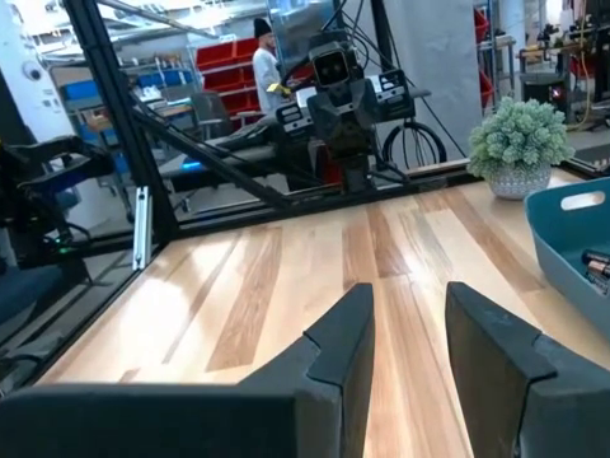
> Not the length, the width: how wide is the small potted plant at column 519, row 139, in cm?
Probably around 13.5 cm.
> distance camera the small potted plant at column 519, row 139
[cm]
56.4 cm, roughly.
